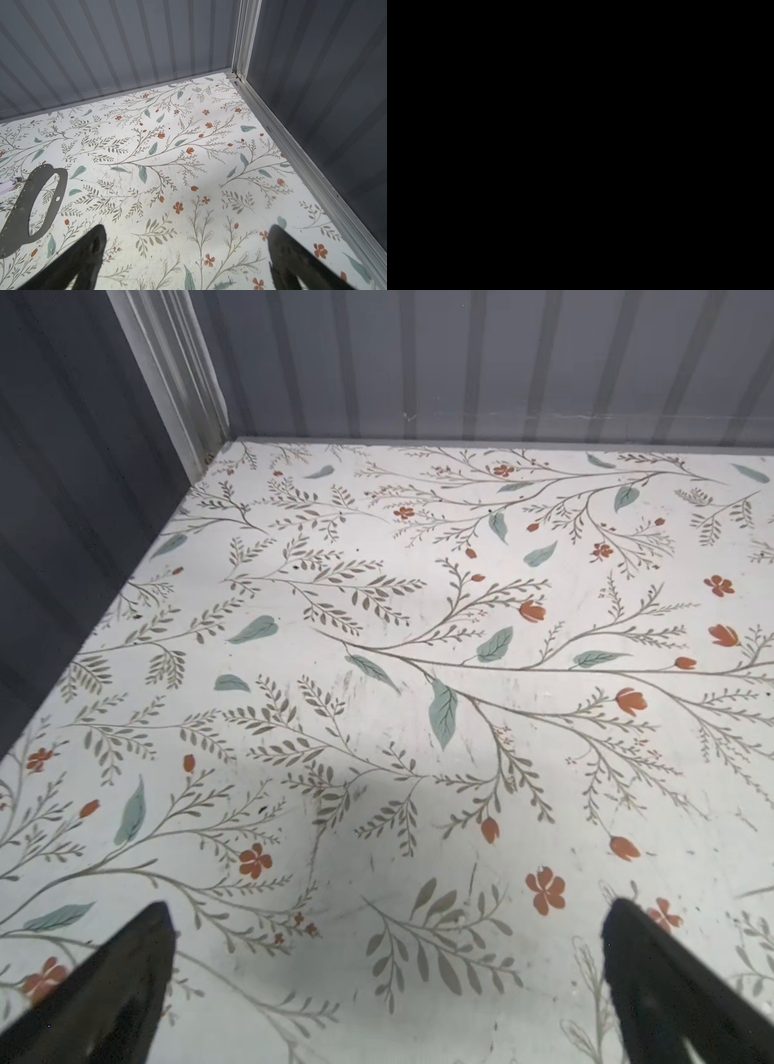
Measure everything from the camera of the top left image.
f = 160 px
Moving straight along its axis, the tool tip reaches the level of the pale lilac key at (3, 188) after 17.2 cm.
The left/right displacement of the pale lilac key at (3, 188) relative to the tool tip is 34.9 cm left.
